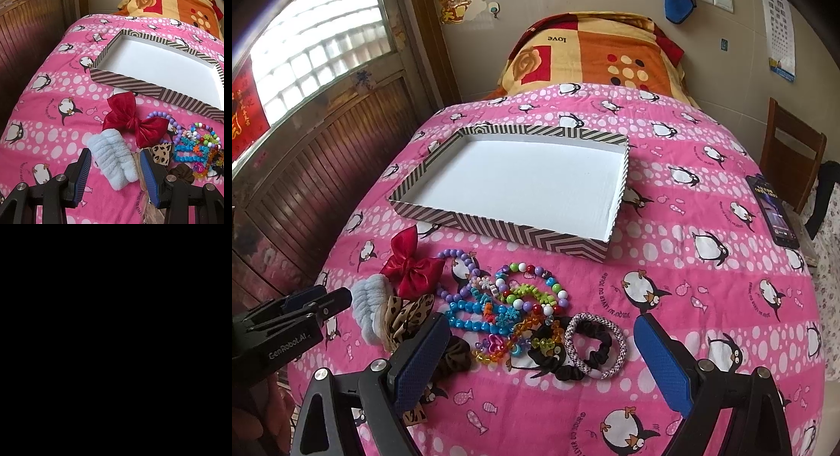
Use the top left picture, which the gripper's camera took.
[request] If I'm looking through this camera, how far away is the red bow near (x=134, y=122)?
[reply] 0.212 m
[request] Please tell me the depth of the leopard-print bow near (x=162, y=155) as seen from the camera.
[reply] 0.173 m
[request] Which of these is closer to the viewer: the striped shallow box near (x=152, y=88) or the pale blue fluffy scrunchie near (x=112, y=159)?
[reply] the pale blue fluffy scrunchie
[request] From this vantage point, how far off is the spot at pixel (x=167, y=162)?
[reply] 0.161 m
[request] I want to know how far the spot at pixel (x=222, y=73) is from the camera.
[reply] 0.288 m
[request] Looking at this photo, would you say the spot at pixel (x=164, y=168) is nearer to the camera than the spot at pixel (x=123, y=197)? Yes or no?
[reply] yes
